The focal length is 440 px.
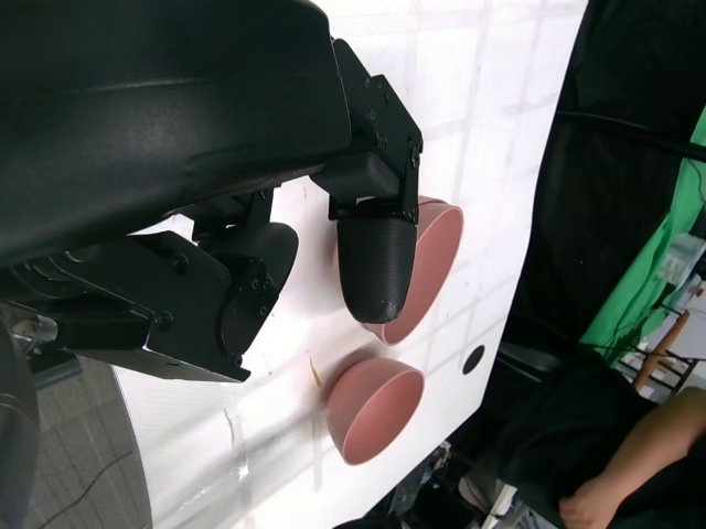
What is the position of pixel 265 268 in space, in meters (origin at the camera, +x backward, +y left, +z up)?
(-0.121, 0.026, -0.001)

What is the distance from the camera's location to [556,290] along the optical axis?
3.317 feet

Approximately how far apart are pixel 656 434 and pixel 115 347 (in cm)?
101.0

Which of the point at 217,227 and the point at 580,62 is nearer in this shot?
the point at 217,227

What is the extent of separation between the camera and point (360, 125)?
0.111m

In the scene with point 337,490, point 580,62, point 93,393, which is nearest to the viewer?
point 337,490

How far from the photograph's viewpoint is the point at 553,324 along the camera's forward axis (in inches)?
41.61

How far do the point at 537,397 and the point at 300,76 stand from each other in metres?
0.995

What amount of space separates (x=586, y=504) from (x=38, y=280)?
1.033m

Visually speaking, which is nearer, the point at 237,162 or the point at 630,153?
the point at 237,162

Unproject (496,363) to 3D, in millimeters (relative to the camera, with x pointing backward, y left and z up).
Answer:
(-1022, -323, -231)

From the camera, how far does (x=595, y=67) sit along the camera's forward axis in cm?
76.2

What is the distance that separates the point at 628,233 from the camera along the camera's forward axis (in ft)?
2.780

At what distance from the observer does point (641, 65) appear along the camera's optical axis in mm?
716

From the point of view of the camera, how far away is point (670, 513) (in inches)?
32.06

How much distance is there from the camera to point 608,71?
0.751 m

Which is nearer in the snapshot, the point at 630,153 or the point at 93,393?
the point at 630,153

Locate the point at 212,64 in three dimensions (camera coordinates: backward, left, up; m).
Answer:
(-0.065, 0.022, 0.030)

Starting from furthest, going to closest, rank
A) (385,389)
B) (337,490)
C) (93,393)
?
(93,393)
(337,490)
(385,389)

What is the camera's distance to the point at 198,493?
1.274 feet

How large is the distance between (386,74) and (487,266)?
0.348m

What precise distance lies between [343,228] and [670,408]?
97.5 cm

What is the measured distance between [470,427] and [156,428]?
0.859 metres
